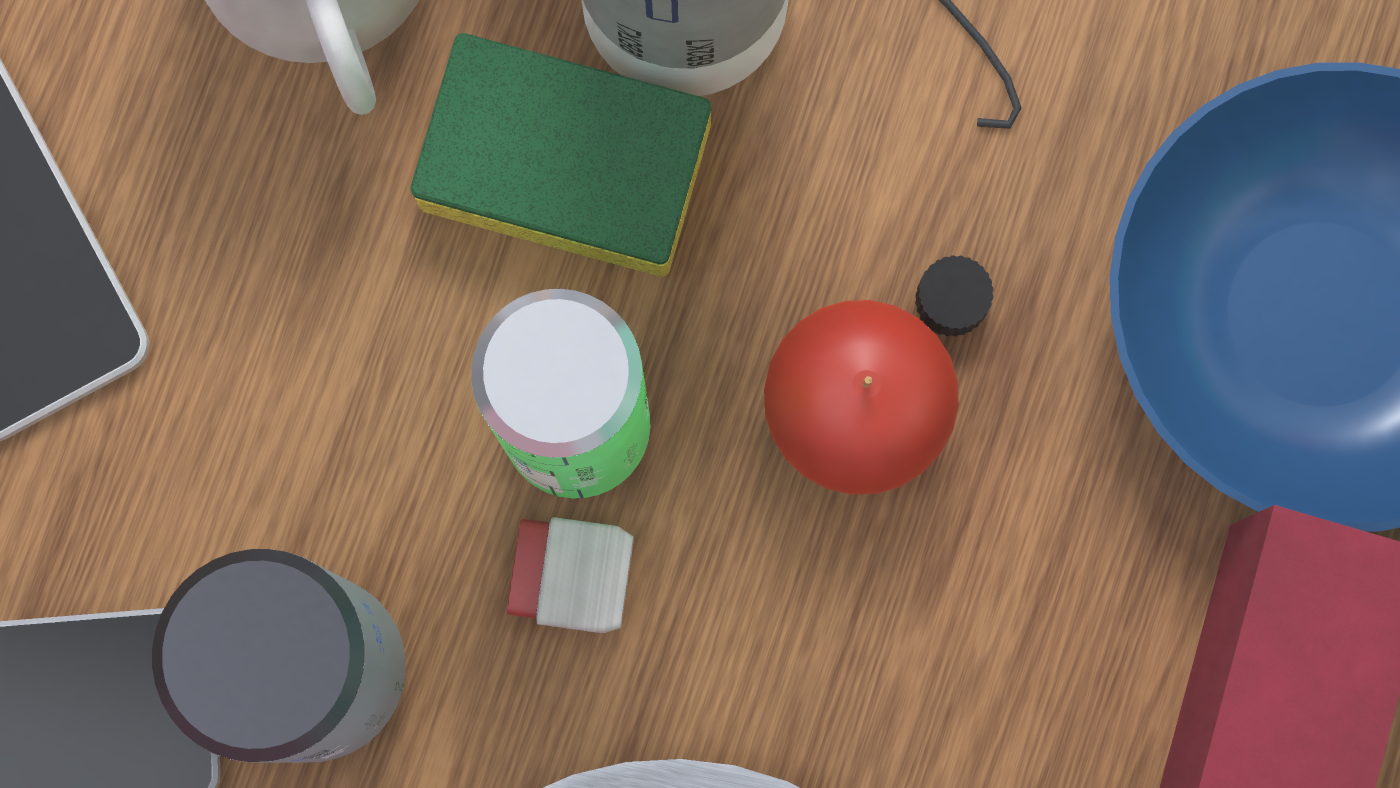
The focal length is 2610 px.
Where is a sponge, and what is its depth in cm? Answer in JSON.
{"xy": [561, 154], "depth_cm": 92.1}
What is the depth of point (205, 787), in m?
0.91
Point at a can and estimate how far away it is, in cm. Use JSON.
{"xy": [563, 391], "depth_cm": 80.4}
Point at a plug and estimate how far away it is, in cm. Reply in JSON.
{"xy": [571, 574], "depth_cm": 91.8}
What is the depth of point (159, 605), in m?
0.93
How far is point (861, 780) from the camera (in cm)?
92.0
